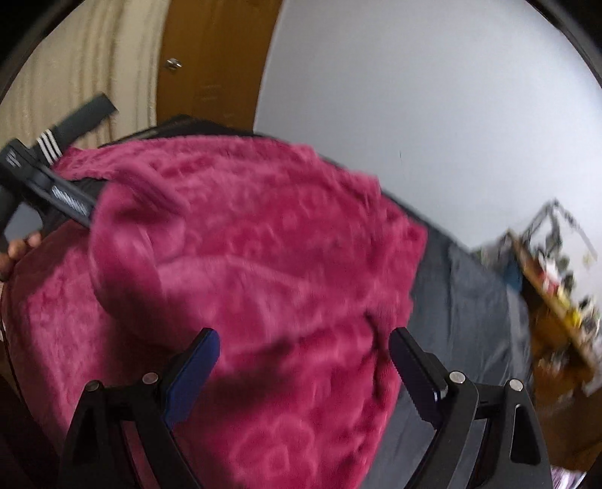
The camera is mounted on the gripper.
Input: What distance is the point at (218, 110) from the camera at, in millimeters? Answer in JSON.
Output: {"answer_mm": 1370}
Input: please estimate depth for the point at (359, 382)
Use millimeters. Answer in JSON.
Output: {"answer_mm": 182}
Input: Give the range difference of the point at (491, 253) relative to the point at (199, 366). Use millimeters. Answer in JSON.
Output: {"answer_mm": 1091}
Input: How far from the camera would you say the point at (350, 368) is, in millimeters? Answer in JSON.
Output: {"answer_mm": 189}
Input: the camera and the point at (349, 136) more than 2000 millimeters apart? Answer in JSON.
Output: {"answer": false}
Input: Checking: how far is the point at (280, 84) from my camera right now, in millimeters? Answer in JSON.
Output: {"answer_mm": 1360}
